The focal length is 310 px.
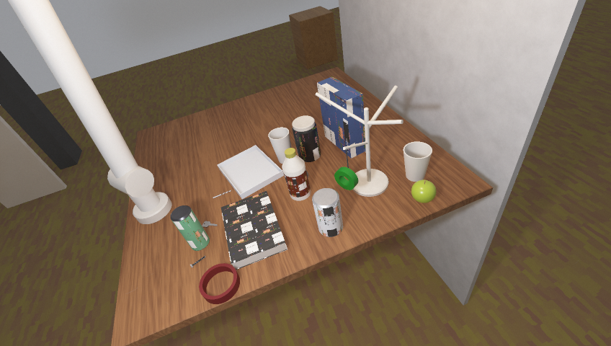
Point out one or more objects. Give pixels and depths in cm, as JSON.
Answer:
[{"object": "can", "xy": [328, 212], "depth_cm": 73.1}, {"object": "bottle", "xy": [295, 176], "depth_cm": 85.1}, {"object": "book", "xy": [251, 231], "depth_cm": 82.0}]

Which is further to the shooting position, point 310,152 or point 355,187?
point 310,152

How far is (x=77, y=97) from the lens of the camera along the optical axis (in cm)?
71.2

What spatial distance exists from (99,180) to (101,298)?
1169 mm

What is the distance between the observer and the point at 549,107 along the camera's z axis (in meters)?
2.197

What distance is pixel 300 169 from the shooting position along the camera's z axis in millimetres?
845

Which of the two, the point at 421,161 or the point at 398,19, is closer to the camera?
the point at 421,161

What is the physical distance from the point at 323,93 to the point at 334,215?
435 mm

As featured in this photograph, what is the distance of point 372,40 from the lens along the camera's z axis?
123.3 cm

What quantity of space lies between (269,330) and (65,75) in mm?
1202

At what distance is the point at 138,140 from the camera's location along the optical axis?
1351 mm

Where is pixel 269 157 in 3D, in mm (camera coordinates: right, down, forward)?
(-127, -55, 1098)

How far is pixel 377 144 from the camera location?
1051 millimetres

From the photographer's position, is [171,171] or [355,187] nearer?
[355,187]

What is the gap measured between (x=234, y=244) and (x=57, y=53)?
578mm

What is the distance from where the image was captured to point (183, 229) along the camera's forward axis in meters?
0.773

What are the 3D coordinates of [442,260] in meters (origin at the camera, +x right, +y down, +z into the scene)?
(0.598, 0.381, 1.338)

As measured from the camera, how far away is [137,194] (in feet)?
2.868
